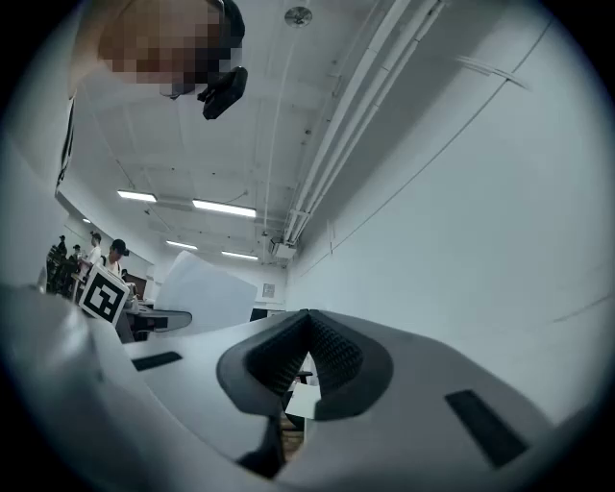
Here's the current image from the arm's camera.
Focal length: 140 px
How do point (280, 239) and point (237, 234) compare, which is closer to the camera?
point (280, 239)

How do point (282, 214) and point (314, 140) compare, which is closer to the camera?
point (314, 140)

How do point (247, 140) and point (249, 272) compare, which is closer to the camera?
point (247, 140)

Now find how far point (314, 140) is from point (282, 214). Give it in centimeters.
approximately 232 cm

i need the depth for point (251, 263)
Give it in centimeters.
approximately 663 cm

